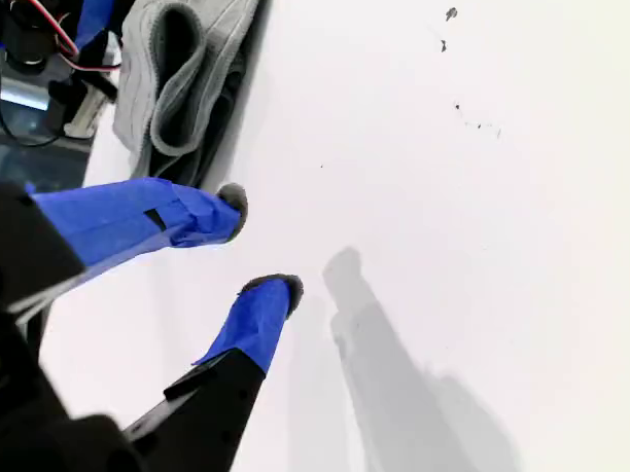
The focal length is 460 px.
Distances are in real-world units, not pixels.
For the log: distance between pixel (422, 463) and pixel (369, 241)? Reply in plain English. Pixel (369, 241) lies at a distance from pixel (422, 463) of about 6.5cm.
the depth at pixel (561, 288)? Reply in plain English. The estimated depth of pixel (561, 288) from the camera is 9.8cm.
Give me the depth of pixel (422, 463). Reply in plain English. The distance from the camera to pixel (422, 463) comes out to 12.1cm.
